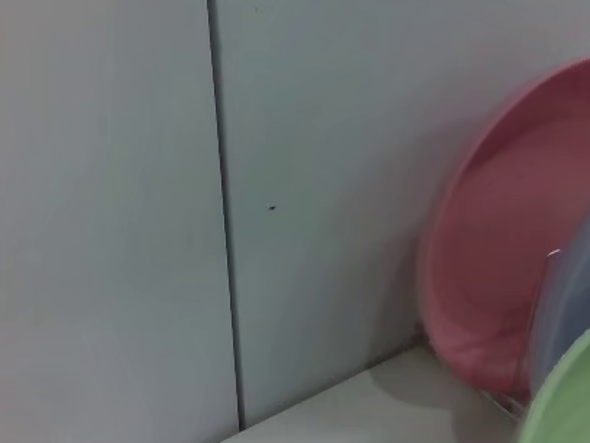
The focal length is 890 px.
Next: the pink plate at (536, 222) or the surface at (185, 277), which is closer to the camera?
The surface at (185, 277)
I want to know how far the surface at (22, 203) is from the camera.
Approx. 36.0 centimetres
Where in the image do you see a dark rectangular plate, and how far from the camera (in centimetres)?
I don't see the dark rectangular plate anywhere in the frame.
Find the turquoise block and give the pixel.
This image doesn't seem to have a turquoise block in it.
